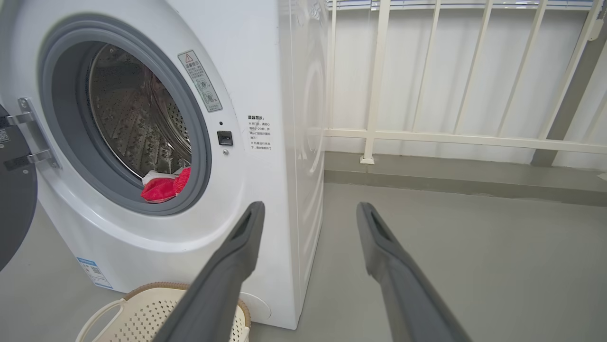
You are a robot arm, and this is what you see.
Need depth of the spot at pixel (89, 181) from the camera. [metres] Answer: roughly 0.465 metres
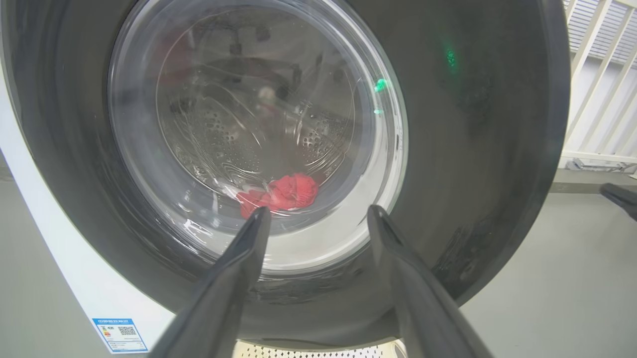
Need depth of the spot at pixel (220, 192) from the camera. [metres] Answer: roughly 0.386 metres
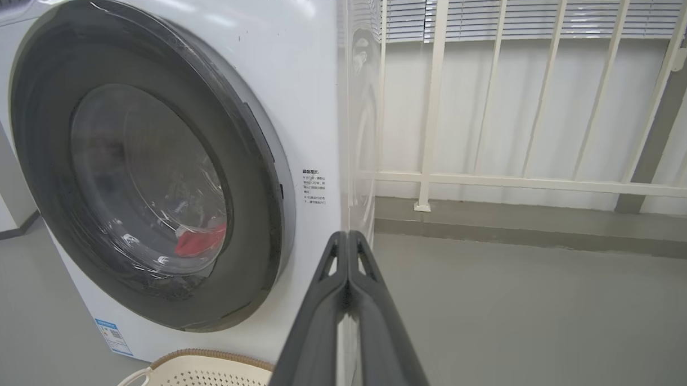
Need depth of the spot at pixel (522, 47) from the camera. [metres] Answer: roughly 1.146 metres
